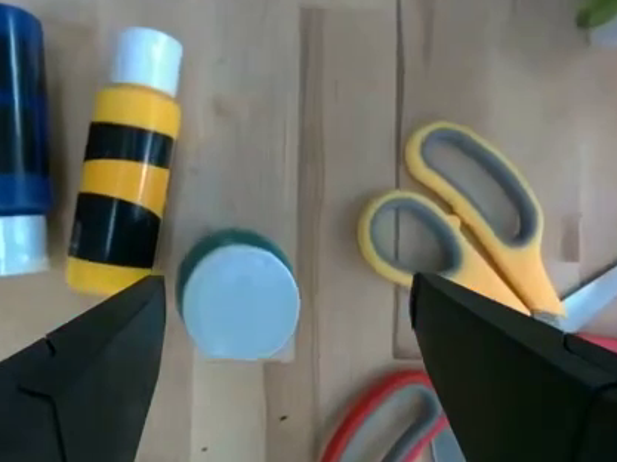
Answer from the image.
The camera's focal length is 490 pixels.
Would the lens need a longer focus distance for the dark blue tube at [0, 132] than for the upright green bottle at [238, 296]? Yes
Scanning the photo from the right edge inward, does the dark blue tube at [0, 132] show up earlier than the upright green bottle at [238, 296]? No
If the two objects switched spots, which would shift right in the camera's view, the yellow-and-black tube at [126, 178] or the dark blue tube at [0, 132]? The dark blue tube
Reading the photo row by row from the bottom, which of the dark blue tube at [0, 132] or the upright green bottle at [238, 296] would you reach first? The upright green bottle
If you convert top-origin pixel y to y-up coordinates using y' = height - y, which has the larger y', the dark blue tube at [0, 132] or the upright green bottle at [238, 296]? The dark blue tube
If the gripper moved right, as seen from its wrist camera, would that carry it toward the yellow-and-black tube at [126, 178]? No
